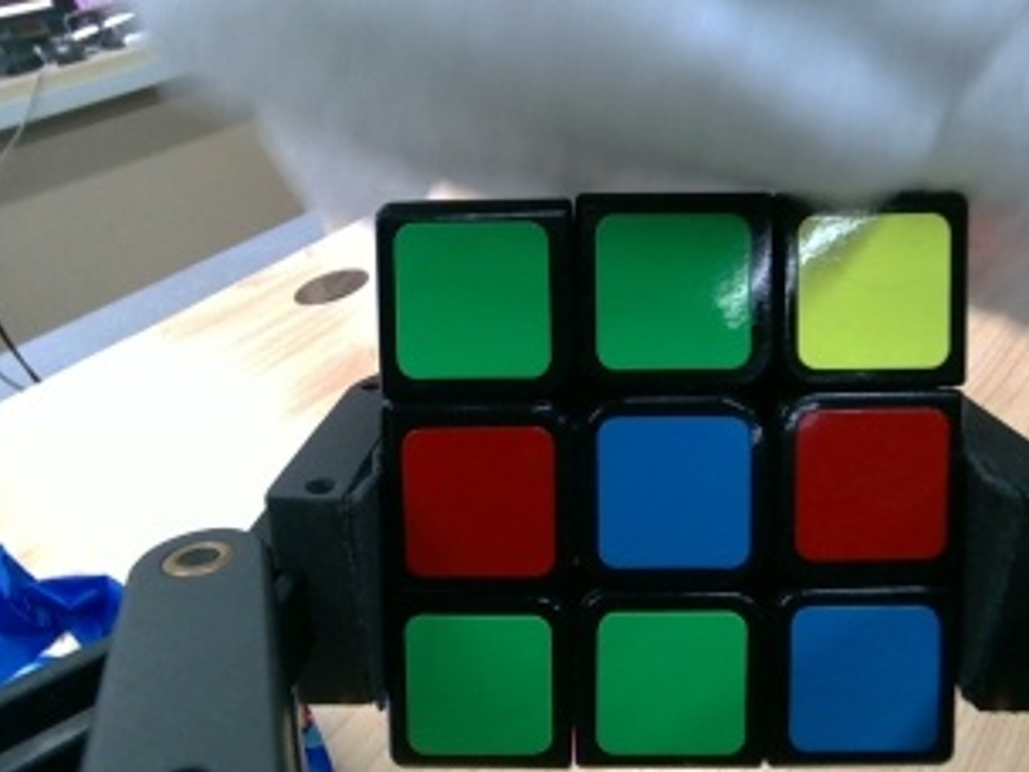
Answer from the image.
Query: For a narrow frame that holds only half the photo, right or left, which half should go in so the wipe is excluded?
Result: Left.
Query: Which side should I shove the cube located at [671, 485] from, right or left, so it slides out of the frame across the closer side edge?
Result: Left.
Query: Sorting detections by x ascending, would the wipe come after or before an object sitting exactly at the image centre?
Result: After.
